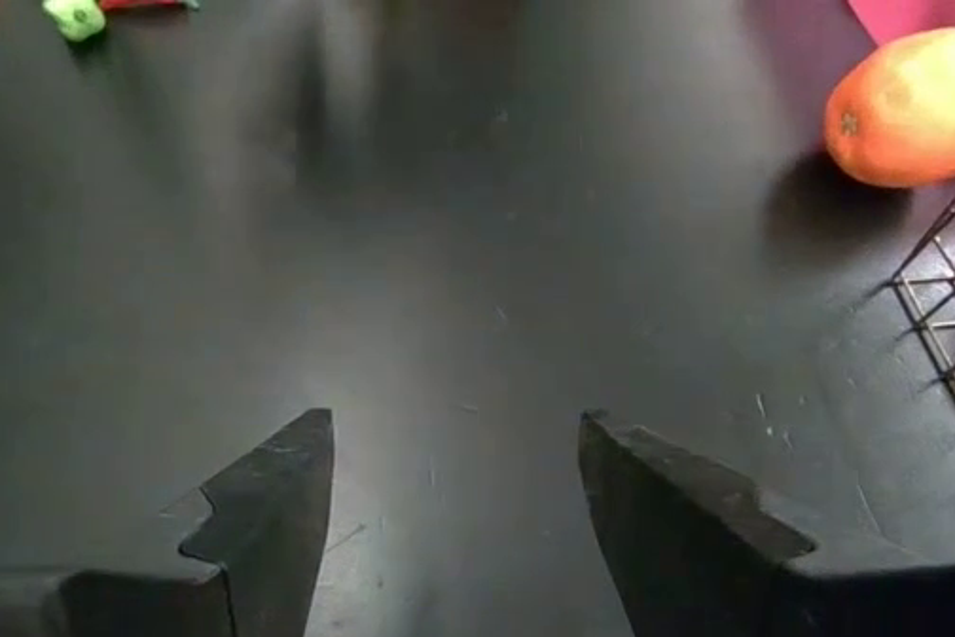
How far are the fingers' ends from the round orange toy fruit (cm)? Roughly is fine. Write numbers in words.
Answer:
twenty-nine centimetres
